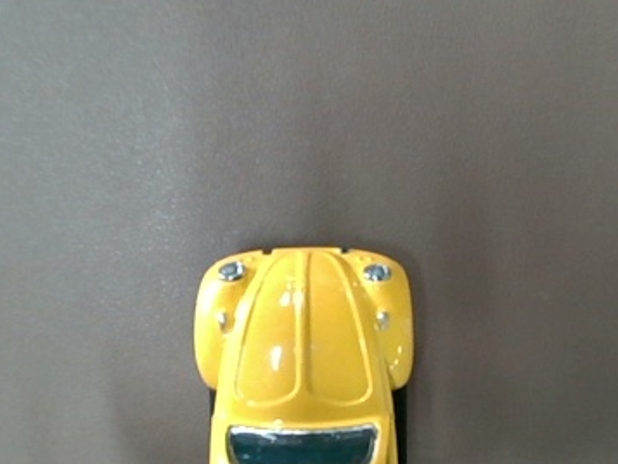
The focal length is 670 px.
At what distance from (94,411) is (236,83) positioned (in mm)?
91

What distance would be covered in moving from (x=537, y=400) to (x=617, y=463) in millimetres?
28

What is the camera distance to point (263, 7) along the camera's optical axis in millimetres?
169

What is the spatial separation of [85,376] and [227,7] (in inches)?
3.91

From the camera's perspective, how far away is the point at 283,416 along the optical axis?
5.00 inches

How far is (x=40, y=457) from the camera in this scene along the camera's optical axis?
0.569 ft

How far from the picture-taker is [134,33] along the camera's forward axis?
170 mm

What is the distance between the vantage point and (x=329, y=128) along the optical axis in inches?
6.68

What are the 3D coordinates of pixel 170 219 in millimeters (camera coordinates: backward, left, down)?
(-171, 35, -3)

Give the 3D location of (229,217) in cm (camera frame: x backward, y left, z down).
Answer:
(-17.1, 2.0, -0.4)

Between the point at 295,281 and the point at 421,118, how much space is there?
6.0cm

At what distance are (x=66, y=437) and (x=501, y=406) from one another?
11.3 cm

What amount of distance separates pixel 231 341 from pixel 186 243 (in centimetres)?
4.3

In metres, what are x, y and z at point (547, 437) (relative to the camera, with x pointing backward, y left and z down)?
(-0.171, -0.063, 0.054)

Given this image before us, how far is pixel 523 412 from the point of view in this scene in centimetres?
17.1

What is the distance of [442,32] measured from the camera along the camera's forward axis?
0.17 meters

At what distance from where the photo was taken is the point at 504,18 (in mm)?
168

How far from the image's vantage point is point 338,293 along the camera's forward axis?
0.444 feet
